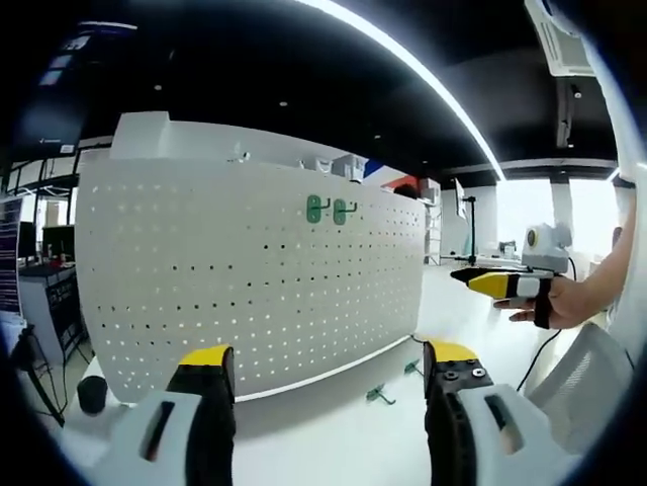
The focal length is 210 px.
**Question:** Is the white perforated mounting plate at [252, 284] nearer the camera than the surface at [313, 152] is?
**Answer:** Yes

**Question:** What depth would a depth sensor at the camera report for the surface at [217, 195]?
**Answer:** About 247 mm

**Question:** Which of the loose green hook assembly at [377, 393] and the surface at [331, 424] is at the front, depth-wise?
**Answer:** The surface at [331, 424]

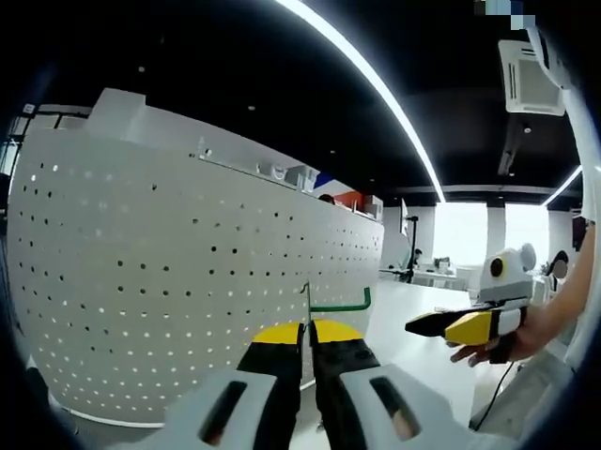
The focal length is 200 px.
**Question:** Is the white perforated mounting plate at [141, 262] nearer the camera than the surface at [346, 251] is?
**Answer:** Yes

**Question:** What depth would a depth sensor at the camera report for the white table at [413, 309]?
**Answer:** About 898 mm

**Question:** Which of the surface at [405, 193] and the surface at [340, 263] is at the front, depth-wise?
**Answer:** The surface at [340, 263]

